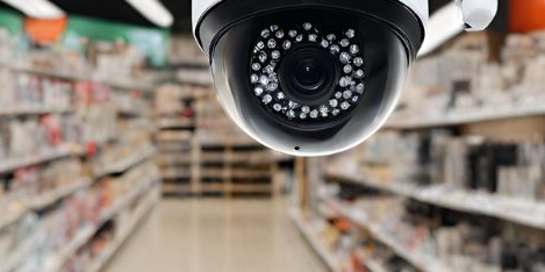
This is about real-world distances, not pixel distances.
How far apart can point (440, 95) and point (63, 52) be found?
136 inches

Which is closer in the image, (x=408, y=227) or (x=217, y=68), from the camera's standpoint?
(x=217, y=68)

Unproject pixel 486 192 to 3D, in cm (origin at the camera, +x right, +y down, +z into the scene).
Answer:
(100, 26, 345)

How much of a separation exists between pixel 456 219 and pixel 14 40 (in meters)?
3.06

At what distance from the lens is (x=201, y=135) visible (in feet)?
46.1

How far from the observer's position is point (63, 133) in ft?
19.8

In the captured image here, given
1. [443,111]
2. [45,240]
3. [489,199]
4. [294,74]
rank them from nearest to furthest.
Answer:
[294,74]
[489,199]
[443,111]
[45,240]

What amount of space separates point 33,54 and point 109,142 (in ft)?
10.8

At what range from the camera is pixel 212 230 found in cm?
966

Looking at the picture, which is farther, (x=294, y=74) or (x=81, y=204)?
(x=81, y=204)

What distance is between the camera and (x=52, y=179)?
18.1 ft

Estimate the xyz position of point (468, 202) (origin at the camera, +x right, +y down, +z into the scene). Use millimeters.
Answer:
(916, 314, 3444)

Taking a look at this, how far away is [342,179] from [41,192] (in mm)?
3565

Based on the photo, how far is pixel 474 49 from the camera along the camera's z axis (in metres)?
4.96

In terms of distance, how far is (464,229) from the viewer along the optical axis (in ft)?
12.4

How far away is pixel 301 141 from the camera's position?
0.74 meters

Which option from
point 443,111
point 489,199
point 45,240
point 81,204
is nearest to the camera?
point 489,199

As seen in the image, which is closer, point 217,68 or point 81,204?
point 217,68

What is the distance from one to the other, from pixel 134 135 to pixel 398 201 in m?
5.79

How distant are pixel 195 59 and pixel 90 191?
8131mm

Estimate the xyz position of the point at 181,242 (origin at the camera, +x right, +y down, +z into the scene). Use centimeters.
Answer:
(-110, 129, 869)

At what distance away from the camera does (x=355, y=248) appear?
20.6 feet

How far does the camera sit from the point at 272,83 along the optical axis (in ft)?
2.35
